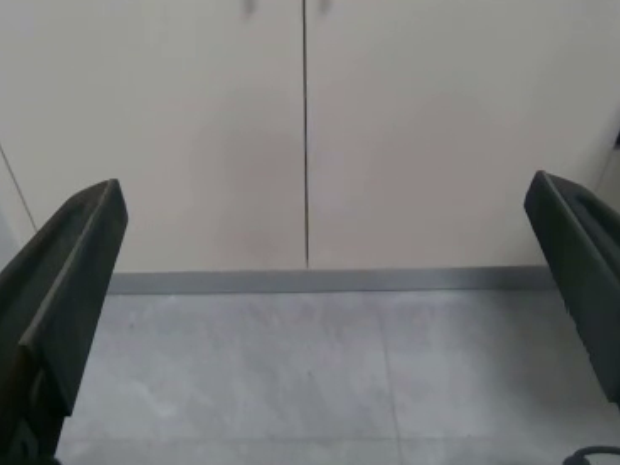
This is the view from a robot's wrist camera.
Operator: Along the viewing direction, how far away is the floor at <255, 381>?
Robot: 35.0 inches
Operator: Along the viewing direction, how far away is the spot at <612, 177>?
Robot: 31.5 inches
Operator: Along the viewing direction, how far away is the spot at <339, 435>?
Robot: 32.7 inches
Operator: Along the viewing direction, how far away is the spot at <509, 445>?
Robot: 32.5 inches
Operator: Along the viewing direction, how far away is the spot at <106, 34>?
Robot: 24.6 inches
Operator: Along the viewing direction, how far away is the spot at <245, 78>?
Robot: 26.5 inches
